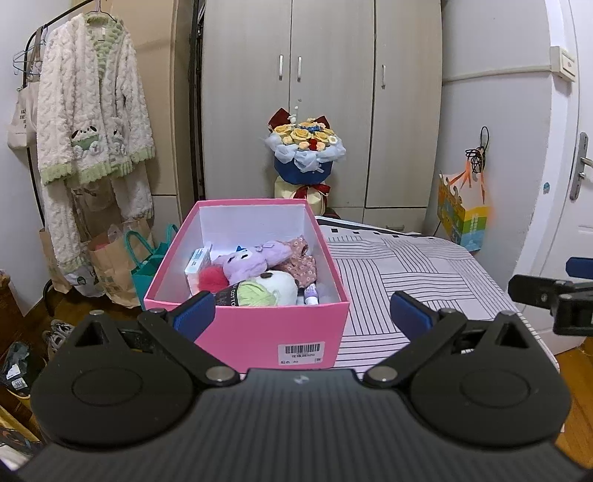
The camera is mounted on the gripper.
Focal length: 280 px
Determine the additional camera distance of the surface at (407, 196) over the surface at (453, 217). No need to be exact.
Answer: Approx. 349 mm
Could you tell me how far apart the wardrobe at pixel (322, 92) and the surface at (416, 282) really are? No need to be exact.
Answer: Approx. 852 mm
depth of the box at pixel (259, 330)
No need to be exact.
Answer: Approx. 255 mm
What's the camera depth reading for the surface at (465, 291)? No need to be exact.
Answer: Approx. 444 mm
